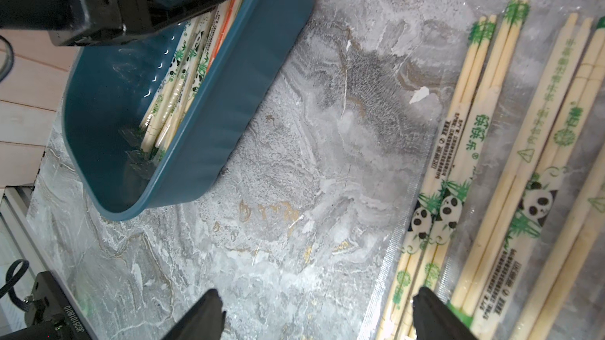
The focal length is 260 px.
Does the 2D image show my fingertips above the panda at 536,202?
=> No.
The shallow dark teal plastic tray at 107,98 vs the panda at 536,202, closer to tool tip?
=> Looks like the panda.
